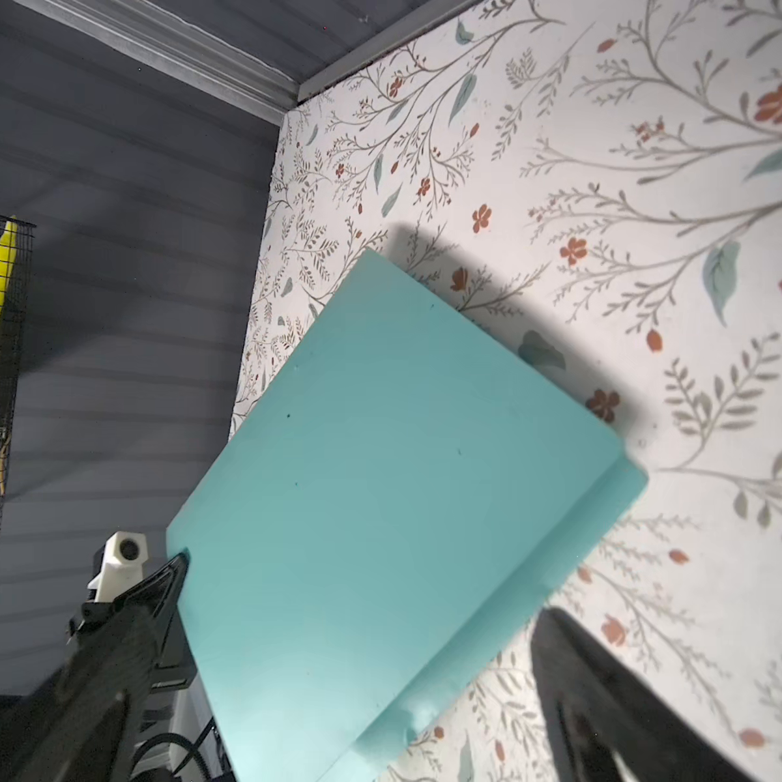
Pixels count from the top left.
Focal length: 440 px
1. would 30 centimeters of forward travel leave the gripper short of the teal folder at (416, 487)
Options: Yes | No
No
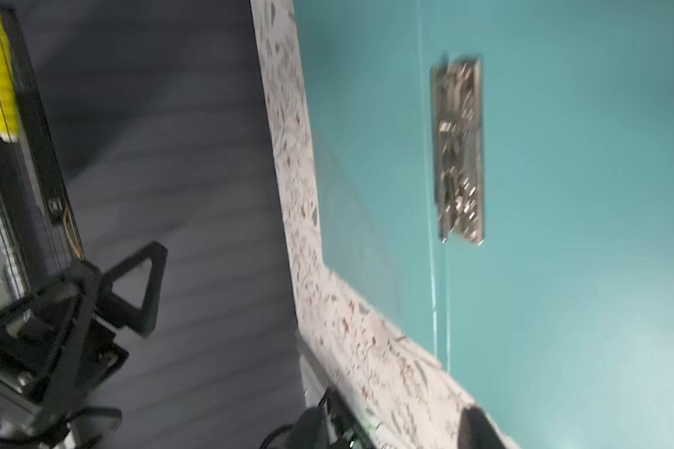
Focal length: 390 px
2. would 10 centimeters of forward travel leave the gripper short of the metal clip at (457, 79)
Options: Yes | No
Yes
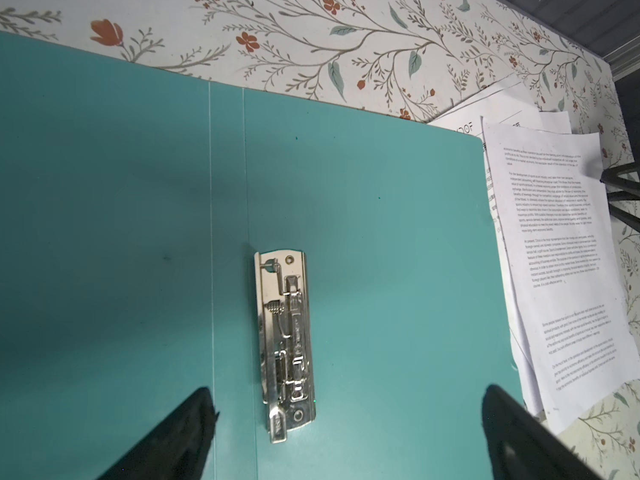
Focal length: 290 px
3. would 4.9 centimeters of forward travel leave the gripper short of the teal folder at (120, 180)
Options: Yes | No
Yes
